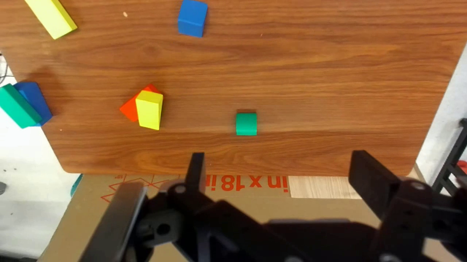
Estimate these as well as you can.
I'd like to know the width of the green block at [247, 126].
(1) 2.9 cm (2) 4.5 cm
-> 1
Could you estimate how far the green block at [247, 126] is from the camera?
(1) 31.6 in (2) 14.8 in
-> 2
